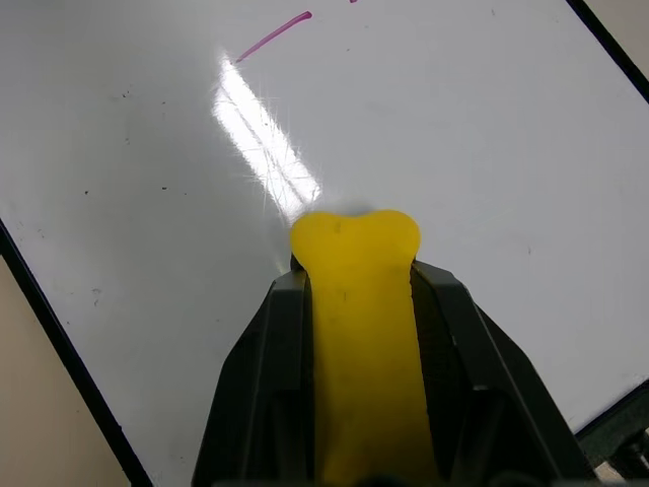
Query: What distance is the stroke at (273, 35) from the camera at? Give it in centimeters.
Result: I'd say 13 cm.
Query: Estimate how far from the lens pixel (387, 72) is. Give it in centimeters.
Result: Its depth is about 13 cm.
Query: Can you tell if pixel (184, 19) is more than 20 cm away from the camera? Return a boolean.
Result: False
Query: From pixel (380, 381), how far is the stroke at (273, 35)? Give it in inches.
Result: Approximately 4 in.
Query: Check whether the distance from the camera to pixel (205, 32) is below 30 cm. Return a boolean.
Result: True
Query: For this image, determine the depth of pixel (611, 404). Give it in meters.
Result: About 0.11 m from the camera.
